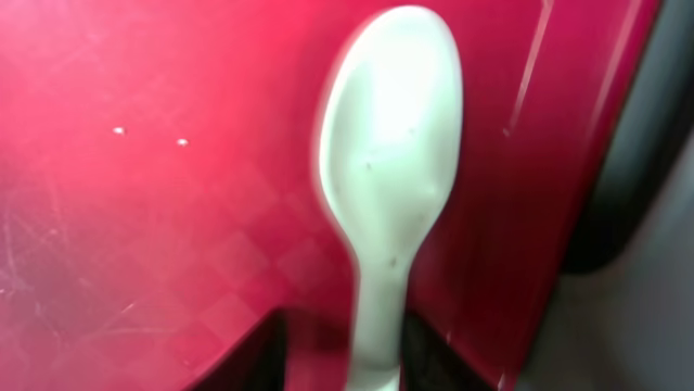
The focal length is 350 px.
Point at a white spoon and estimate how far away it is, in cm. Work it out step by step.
Location: (360, 163)
Endpoints: (322, 190), (443, 205)
Apparent size = √((443 - 322)² + (205 - 190)²) = 122 px
Real size ≈ 2.9 cm
Distance from the camera = focal length × real size / apparent size = 350 × 2.9 / 122 = 8.3 cm
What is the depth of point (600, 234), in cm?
8.6
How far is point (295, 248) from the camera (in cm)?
8.8
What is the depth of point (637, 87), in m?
0.081
